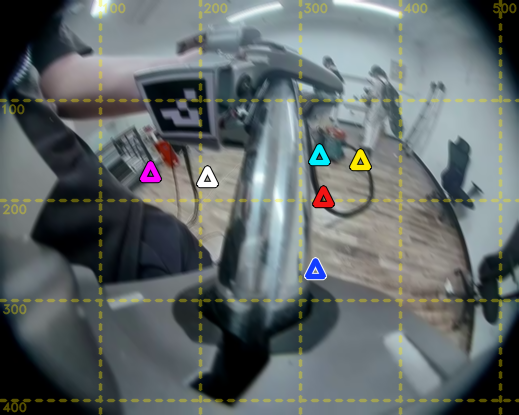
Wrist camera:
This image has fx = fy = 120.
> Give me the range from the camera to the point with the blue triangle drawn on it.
0.77 m
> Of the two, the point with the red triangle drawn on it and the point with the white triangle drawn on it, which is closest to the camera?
The point with the red triangle drawn on it
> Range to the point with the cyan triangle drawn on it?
1.72 m
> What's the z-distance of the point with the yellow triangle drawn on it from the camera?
1.59 m
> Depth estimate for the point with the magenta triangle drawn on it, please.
1.87 m
